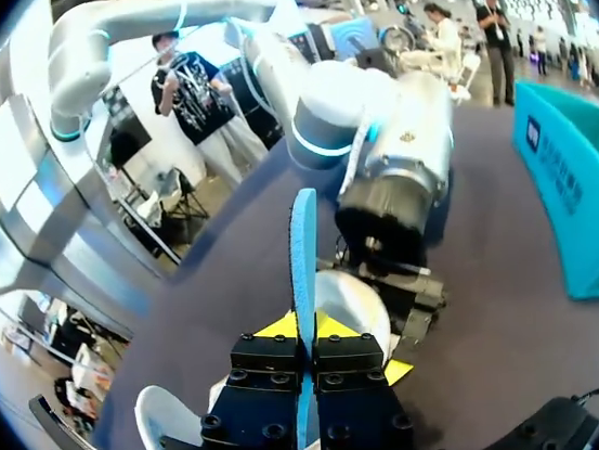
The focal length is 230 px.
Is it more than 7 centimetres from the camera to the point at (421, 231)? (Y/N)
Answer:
Y
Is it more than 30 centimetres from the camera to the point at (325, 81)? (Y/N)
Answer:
N
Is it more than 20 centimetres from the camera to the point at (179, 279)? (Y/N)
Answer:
Y
